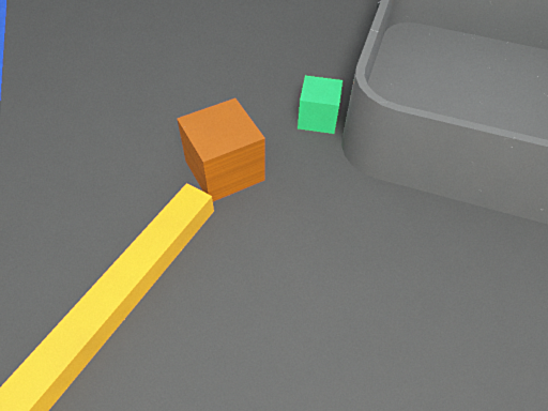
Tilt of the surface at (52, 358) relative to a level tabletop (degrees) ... 0
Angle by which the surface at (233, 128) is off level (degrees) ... 0
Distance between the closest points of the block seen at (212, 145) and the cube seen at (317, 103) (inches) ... 2.4
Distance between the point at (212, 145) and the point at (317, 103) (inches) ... 4.6
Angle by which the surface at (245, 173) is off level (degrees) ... 90
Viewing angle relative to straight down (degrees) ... 36
